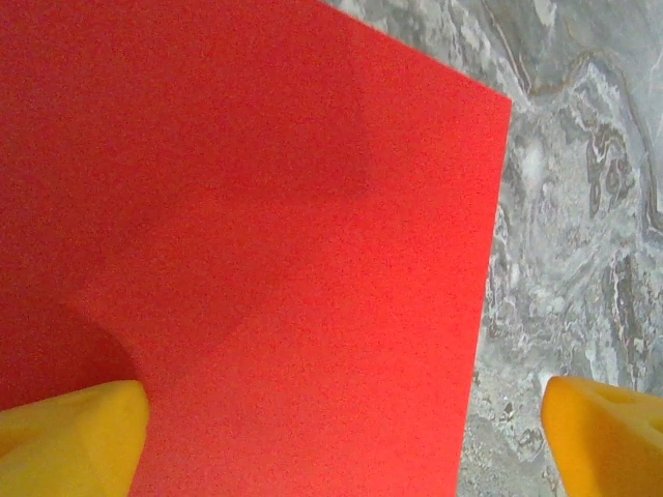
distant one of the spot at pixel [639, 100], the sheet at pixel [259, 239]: the spot at pixel [639, 100]
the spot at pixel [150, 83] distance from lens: 9.1 cm
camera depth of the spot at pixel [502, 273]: 16.8 cm
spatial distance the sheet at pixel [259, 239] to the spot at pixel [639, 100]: 23.1 cm
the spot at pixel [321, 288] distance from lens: 12.1 cm
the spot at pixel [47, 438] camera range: 6.6 cm
